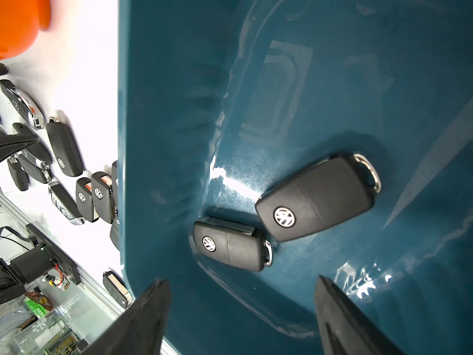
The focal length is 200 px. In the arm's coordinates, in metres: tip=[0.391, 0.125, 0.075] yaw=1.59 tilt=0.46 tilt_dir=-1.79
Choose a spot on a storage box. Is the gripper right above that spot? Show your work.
Storage box: pixel (363, 76)
Where the gripper would land: (269, 237)
Error right in the image ~ 0.038 m
Error up in the image ~ 0.090 m
Image right, in the arm's axes = (cos(yaw), sin(yaw)) = (cos(1.59), sin(1.59)) = (-0.019, 1.000)
Image up, in the arm's axes = (-sin(yaw), cos(yaw)) = (-1.000, -0.019)
Move = error right * image right + error up * image up = 0.038 * (-0.019, 1.000) + 0.090 * (-1.000, -0.019) = (-0.091, 0.036) m
New position = tip + move = (0.391, 0.125) + (-0.091, 0.036) = (0.300, 0.161) m
Length of the move = sqrt((-0.091)**2 + 0.036**2) = 0.098 m
Lined up (within 0.02 m)? 0.098 >= 0.02, so no
